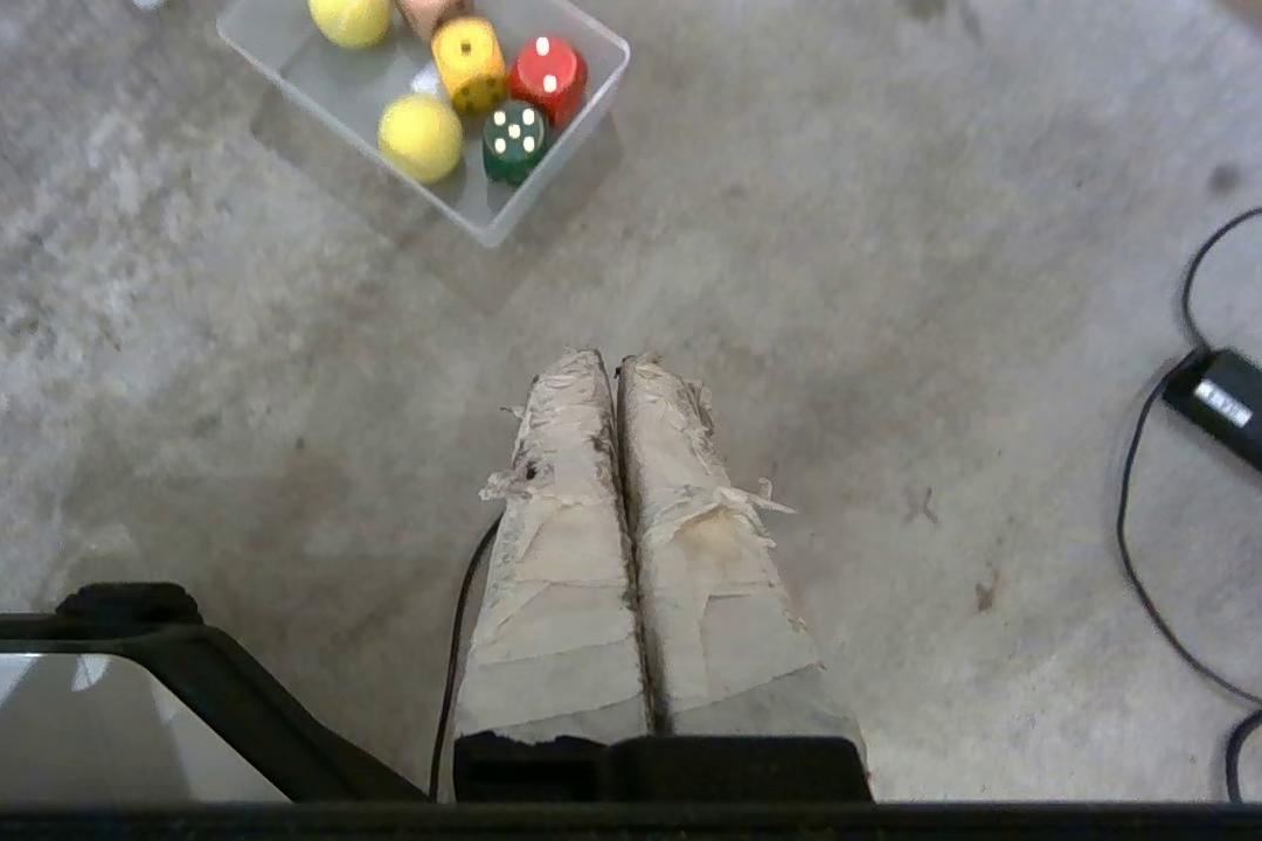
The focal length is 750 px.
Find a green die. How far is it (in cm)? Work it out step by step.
Location: (514, 136)
Edge pixels: (505, 182), (524, 102)
Span in pixels = sqrt((524 - 505)**2 + (182 - 102)**2) = 82 px
True span ~ 5.8 cm
Depth = focal length * true span / span in pixels = 750 * 5.8 / 82 = 53.0 cm
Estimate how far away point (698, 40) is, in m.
0.61
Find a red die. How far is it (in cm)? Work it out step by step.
Location: (546, 80)
Edge pixels: (520, 52), (582, 103)
Span in pixels = sqrt((582 - 520)**2 + (103 - 52)**2) = 80 px
True span ~ 5.9 cm
Depth = focal length * true span / span in pixels = 750 * 5.9 / 80 = 55.3 cm
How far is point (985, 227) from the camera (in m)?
0.59
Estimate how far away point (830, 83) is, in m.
0.60
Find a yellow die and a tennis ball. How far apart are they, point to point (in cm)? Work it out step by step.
Yellow die: at (467, 48), depth ~ 56.4 cm
Tennis ball: at (421, 132), depth ~ 55.0 cm
Offset in the image plane ~ 7.7 cm
Depth offset = 56.4 - 55.0 = 1.4 cm
Distance = sqrt(offset in the image plane**2 + depth offset**2) = sqrt(7.7**2 + 1.4**2) = 7.8 cm
